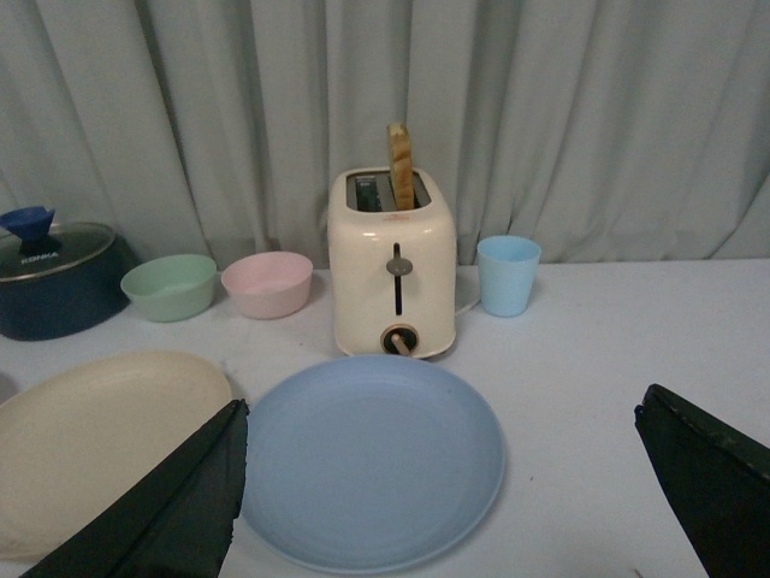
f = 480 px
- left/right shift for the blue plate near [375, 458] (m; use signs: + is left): 0.017
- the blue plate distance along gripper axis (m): 0.210
